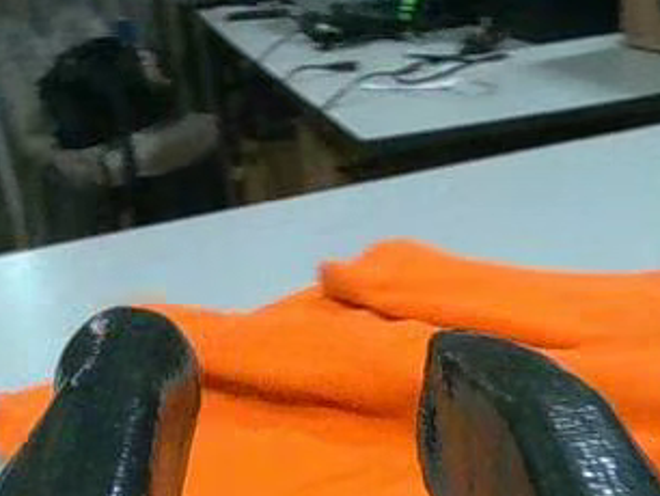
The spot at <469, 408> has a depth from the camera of 87 mm.
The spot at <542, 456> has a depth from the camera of 70 mm.
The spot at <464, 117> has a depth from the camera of 836 mm.
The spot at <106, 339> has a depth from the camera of 87 mm.
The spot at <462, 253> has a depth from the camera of 517 mm.
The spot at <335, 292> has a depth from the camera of 450 mm.
